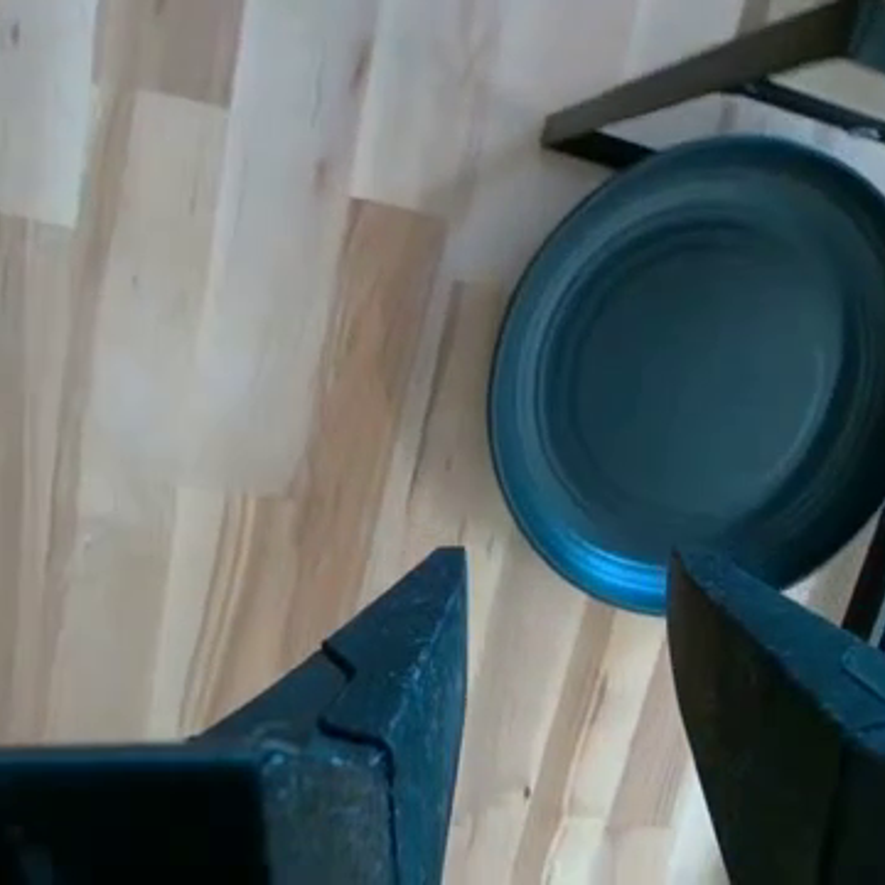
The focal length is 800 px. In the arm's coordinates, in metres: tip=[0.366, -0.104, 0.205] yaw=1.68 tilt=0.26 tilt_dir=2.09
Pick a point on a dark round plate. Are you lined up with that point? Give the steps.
Dark round plate: at (711, 382)
Where the gripper would land: (398, 355)
Error right in the picture ≈ 0.134 m
Error up in the picture ≈ -0.015 m
Picture right, in the arm's axes = (cos(yaw), sin(yaw)) = (cos(1.68), sin(1.68)) = (-0.109, 0.994)
Picture up, in the arm's axes = (-sin(yaw), cos(yaw)) = (-0.994, -0.109)
Move = error right × picture right + error up × picture up = 0.134 × (-0.109, 0.994) + (-0.015) × (-0.994, -0.109) = (0.000, 0.135) m
New position = tip + move = (0.366, -0.104) + (0.000, 0.135) = (0.366, 0.031) m
Length of the move = √(0.000² + 0.135²) = 0.135 m
Lined up (within 0.02 m)? 0.135 ≥ 0.02, so no
